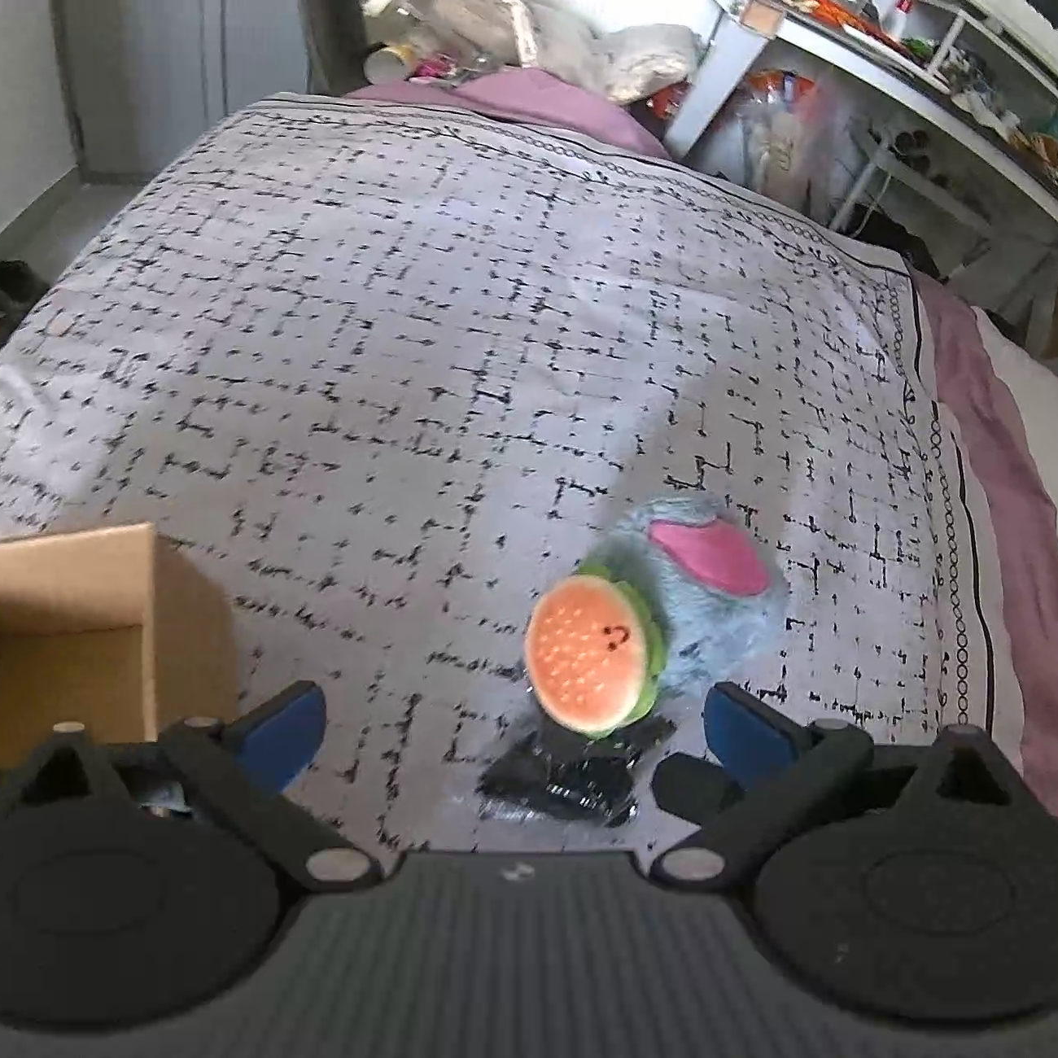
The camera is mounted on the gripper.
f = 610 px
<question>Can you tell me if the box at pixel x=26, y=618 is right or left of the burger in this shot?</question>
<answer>left</answer>
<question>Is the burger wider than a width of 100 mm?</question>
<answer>No</answer>
